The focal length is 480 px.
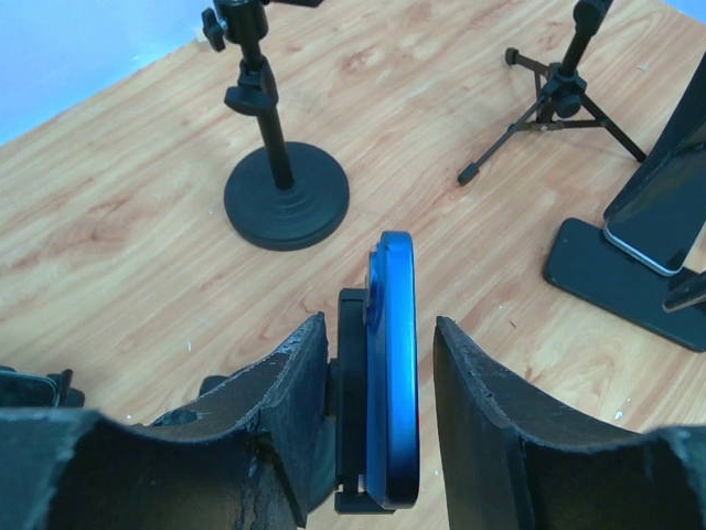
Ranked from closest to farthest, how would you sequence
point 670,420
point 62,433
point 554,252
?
1. point 62,433
2. point 670,420
3. point 554,252

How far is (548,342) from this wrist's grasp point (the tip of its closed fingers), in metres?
0.275

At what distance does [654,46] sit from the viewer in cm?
53.4

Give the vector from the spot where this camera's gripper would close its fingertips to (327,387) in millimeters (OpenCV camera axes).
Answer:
(-16, 16, -14)

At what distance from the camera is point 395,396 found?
0.107m

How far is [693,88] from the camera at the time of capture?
173 millimetres

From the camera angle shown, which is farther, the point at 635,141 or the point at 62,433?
the point at 635,141

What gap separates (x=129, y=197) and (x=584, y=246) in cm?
41.2

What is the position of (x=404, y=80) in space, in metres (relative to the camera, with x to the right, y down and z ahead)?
(0.056, -0.200, 0.515)

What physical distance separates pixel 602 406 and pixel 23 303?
1.542 ft

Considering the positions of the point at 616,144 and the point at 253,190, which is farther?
the point at 616,144

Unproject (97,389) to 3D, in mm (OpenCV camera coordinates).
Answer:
(-192, 94, 371)

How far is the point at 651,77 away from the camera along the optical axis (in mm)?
511

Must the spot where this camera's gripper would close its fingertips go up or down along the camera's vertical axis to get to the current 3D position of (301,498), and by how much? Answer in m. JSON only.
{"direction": "down", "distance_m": 0.029}

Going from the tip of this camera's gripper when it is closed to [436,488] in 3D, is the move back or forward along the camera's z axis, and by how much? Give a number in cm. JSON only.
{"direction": "forward", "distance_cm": 18.1}

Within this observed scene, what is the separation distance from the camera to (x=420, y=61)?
527 millimetres

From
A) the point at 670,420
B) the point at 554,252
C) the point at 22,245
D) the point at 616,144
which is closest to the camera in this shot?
the point at 670,420

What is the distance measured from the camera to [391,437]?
0.104m

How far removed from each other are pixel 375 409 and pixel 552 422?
57 mm

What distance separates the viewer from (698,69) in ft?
0.557

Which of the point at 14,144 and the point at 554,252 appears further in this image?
the point at 14,144

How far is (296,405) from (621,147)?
0.491 metres

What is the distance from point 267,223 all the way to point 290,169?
0.165 feet

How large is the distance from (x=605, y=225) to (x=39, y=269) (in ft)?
1.602

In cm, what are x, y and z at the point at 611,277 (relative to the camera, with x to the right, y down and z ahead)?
(22.0, 1.1, 39.1)

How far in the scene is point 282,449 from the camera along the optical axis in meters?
0.078

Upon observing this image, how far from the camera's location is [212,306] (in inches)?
15.72
